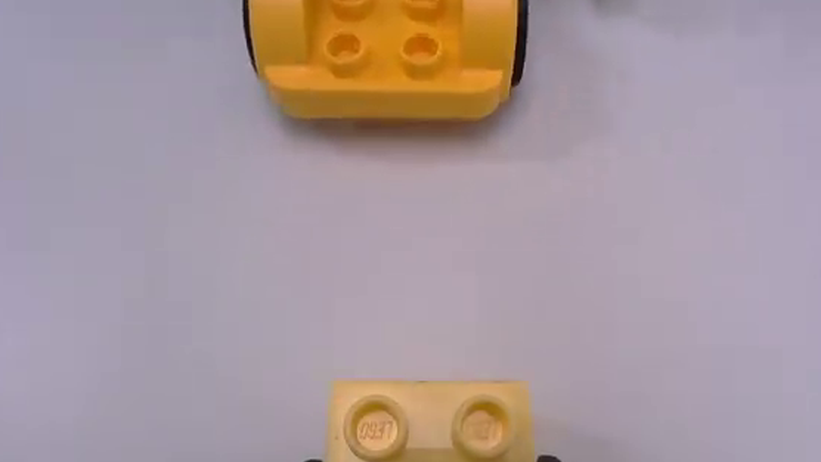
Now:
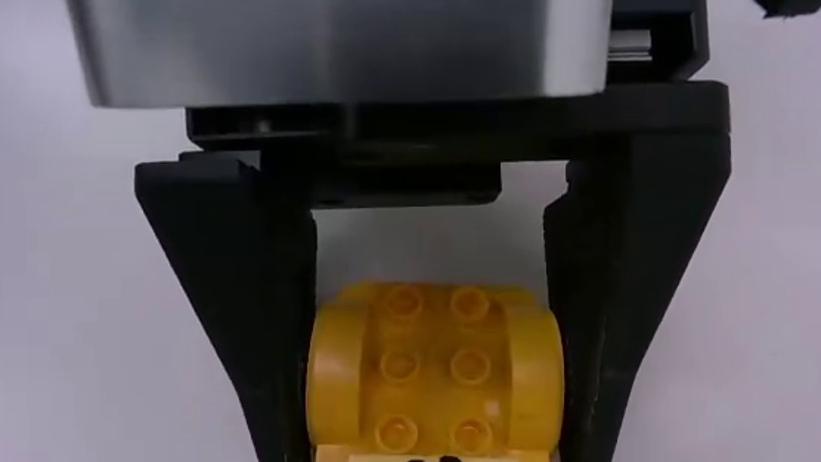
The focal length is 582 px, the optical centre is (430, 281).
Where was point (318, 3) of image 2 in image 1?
out of view
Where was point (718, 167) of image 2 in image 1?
moved
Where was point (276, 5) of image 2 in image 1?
out of view
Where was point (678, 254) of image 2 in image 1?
moved
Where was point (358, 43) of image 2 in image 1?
out of view
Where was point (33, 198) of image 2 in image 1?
out of view
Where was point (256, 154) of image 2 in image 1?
out of view
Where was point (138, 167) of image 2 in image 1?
moved
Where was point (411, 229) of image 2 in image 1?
out of view
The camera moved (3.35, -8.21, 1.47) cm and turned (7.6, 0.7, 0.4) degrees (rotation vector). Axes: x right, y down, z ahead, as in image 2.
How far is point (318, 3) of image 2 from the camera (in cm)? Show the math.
In image 1: out of view, so can't triangulate
Depth by eye ≈ 6.2 cm
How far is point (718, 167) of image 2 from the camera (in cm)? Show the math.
In image 1: it moved, so can't triangulate
Depth by eye ≈ 9.9 cm
